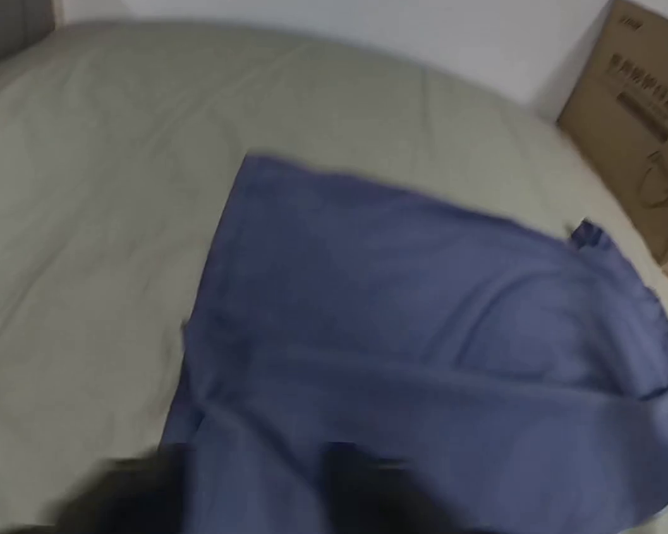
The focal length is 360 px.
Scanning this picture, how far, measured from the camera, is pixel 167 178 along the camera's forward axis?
0.988 ft

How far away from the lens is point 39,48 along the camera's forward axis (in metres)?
0.521

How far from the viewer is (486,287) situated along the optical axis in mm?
323

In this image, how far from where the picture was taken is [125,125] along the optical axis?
0.346 meters

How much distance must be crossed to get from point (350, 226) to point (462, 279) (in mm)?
114

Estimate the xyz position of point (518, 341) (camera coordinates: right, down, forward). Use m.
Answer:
(0.167, 0.062, 0.294)

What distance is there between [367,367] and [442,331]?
7.6cm

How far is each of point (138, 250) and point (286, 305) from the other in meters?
0.120

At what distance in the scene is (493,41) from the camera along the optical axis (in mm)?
824

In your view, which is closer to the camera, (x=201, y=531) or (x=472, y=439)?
(x=201, y=531)

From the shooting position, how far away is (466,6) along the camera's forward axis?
759mm

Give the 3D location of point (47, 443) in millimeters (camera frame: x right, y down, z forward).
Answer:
(-155, 99, 137)

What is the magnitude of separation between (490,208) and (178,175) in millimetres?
357

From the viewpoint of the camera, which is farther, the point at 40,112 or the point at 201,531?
the point at 40,112

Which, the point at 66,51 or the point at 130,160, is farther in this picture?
the point at 66,51

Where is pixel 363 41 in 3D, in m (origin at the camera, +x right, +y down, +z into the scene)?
(0.103, -0.599, 0.845)

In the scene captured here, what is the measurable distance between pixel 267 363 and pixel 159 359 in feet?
0.220

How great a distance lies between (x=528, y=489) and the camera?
0.202m

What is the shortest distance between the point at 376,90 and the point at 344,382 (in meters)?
0.538

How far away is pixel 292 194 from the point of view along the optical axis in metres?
0.328

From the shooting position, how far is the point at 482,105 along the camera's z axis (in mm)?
739

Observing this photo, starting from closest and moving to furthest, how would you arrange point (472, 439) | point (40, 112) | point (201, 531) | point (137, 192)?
point (201, 531) → point (472, 439) → point (137, 192) → point (40, 112)

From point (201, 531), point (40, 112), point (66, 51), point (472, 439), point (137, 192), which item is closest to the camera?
point (201, 531)
